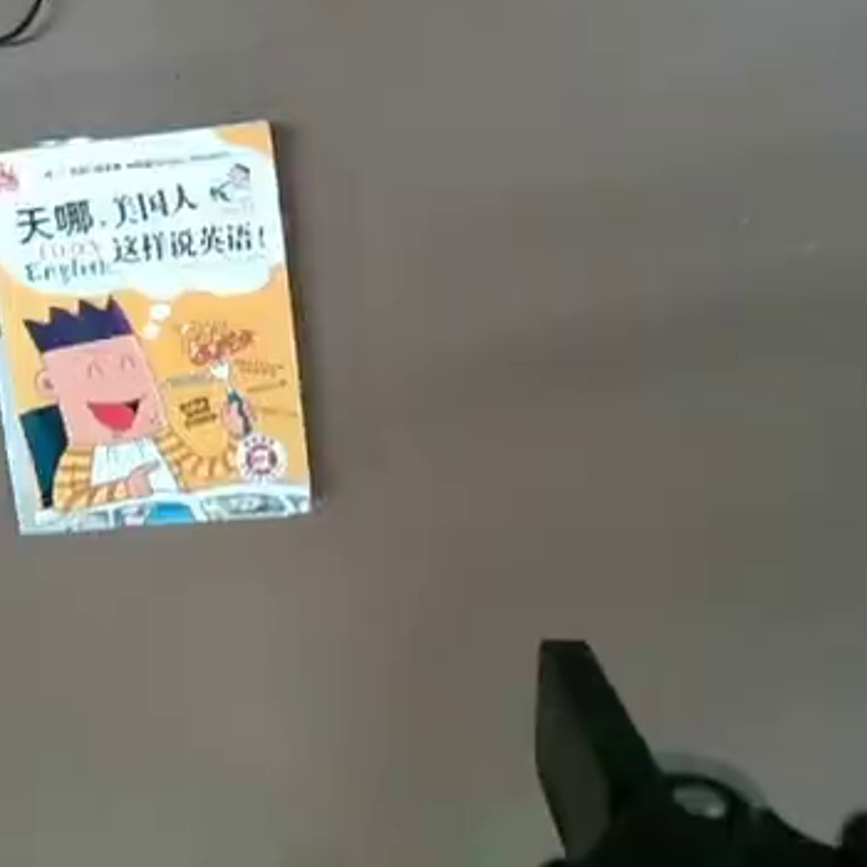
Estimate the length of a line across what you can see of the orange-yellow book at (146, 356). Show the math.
True size: about 23.5 cm
Endpoints: (121, 140), (167, 524)
Size in pixels = sqrt((167 - 121)^2 + (524 - 140)^2) = 387 px
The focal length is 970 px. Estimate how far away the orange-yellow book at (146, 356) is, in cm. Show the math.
Distance = focal length * true size / size in pixels = 970 * 23.5 / 387 = 58.9 cm
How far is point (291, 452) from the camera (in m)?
0.590
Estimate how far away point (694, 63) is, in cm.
56.4
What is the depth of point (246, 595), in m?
0.637
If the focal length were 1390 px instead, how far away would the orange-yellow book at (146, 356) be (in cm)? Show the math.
Distance = focal length * true size / size in pixels = 1390 * 23.5 / 387 = 84.4 cm
